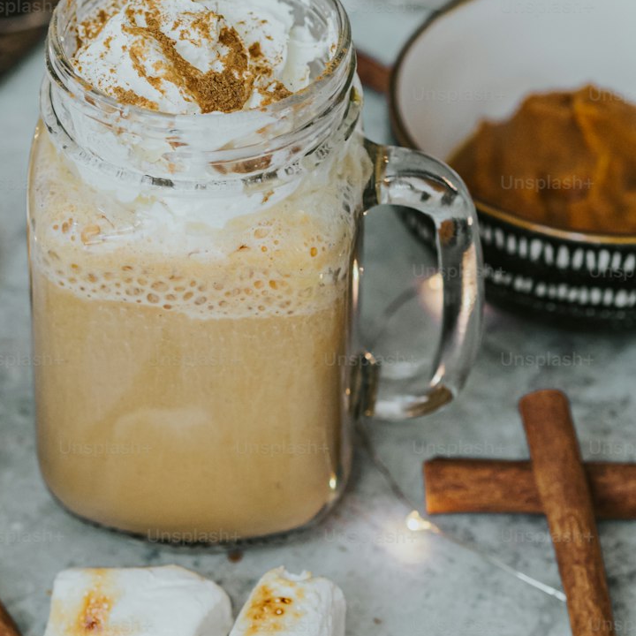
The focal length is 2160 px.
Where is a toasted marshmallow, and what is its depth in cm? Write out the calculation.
Position in the image: (138, 627)
Edge pixels: (49, 622), (228, 632)
Apparent size = sqrt((228 - 49)^2 + (632 - 622)^2) = 179 px
Actual size ≈ 4.1 cm
Distance from the camera = focal length * actual size / apparent size = 2160 * 4.1 / 179 = 49.5 cm
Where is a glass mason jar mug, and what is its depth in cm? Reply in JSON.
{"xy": [217, 281], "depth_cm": 47.6}
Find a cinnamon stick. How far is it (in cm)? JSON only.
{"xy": [571, 530], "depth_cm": 51.8}
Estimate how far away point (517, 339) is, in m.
0.593
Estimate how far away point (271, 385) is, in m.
0.496
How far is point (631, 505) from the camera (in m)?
0.534
